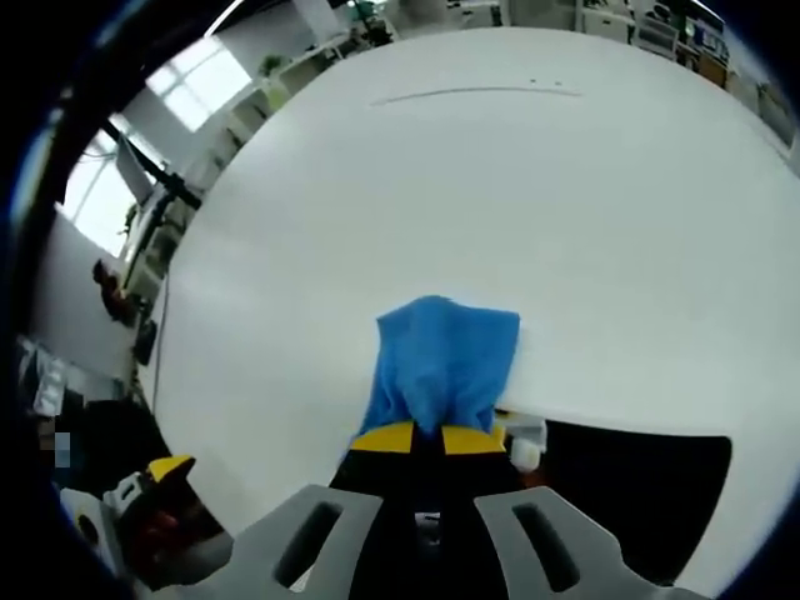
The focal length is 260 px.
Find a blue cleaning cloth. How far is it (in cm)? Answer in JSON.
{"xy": [445, 355], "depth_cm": 11.3}
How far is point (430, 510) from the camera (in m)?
0.091
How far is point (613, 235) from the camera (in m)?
0.140
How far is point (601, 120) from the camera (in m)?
0.180
